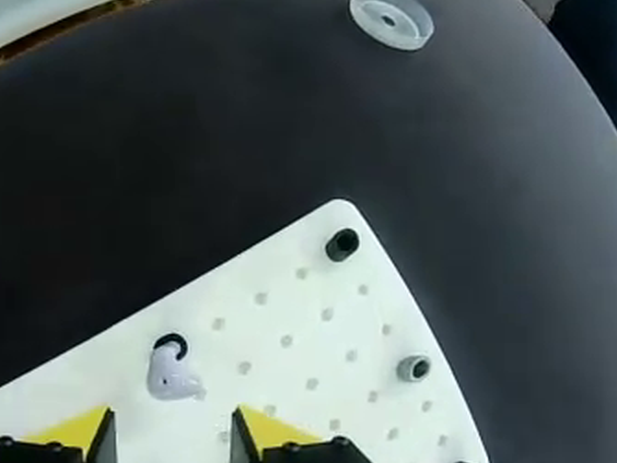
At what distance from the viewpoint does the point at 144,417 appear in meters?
0.12

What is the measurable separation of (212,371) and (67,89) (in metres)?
0.17

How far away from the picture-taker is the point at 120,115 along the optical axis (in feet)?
0.57

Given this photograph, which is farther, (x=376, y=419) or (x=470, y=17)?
(x=470, y=17)

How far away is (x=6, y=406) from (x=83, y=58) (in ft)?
0.62

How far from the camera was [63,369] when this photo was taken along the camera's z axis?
0.12 metres

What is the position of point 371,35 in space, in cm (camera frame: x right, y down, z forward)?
(5.0, -12.8, 23.7)

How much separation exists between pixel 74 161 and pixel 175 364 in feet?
0.37

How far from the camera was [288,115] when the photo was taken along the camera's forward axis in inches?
7.69

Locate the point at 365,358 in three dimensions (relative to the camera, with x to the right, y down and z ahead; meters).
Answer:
(0.026, 0.051, 0.157)

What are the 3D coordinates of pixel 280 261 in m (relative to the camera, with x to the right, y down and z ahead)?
(-0.011, 0.012, 0.162)

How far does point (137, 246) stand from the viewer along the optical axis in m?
0.15

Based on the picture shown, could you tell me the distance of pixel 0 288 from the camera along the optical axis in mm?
130

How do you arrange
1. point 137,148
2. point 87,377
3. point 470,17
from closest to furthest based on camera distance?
point 87,377, point 137,148, point 470,17

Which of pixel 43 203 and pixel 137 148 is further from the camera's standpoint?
pixel 137 148

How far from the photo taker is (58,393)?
0.12 meters

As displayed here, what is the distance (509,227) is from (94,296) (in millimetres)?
222

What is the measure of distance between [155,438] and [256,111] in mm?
158

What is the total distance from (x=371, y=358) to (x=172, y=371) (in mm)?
85

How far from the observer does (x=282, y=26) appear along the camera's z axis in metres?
0.22

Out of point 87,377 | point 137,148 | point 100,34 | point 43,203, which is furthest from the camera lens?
point 100,34

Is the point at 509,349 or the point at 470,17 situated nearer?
the point at 509,349

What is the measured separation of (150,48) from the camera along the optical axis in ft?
0.63
